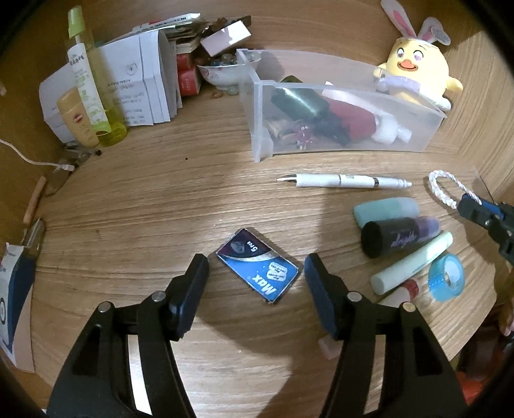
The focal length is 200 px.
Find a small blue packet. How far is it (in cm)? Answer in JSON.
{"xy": [266, 272], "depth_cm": 11.7}
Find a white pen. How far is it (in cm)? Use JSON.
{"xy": [304, 180], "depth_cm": 15.7}
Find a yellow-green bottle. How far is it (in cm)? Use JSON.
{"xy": [108, 125], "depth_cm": 18.8}
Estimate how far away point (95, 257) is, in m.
0.123
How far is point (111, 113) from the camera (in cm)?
18.8
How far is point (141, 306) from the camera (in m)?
0.063
